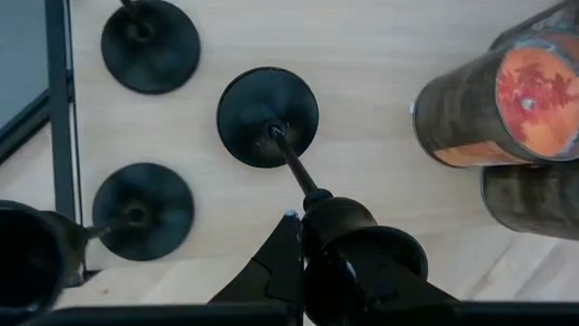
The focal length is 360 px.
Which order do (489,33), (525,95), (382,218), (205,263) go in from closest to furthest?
(525,95) → (382,218) → (489,33) → (205,263)

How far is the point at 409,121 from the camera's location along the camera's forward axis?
0.285 meters

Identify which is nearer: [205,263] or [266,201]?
[266,201]

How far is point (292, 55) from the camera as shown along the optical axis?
271 millimetres

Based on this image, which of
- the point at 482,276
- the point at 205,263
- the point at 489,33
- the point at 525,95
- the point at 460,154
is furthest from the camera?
the point at 482,276

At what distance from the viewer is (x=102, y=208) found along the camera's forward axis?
231 millimetres

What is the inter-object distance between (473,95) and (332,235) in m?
0.177

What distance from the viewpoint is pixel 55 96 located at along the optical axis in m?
0.208

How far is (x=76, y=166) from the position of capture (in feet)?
0.769

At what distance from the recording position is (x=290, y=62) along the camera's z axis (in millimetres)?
270

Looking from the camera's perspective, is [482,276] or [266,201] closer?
[266,201]

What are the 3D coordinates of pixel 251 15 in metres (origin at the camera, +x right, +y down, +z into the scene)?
(-0.029, -0.112, 0.267)

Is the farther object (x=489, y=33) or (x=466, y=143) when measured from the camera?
(x=489, y=33)

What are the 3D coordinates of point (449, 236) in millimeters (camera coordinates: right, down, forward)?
(196, 91, 446)

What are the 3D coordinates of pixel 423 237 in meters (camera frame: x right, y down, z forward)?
(0.162, 0.092, 0.440)

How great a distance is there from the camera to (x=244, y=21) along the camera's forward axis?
266mm

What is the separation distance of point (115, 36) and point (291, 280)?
0.779 ft

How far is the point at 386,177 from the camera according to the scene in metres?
0.279

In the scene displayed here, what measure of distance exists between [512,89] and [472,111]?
0.081 ft

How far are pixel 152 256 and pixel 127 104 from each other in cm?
10.9

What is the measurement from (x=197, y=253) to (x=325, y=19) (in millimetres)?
202

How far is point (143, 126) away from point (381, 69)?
186 mm

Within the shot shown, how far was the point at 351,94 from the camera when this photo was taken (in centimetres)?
27.8
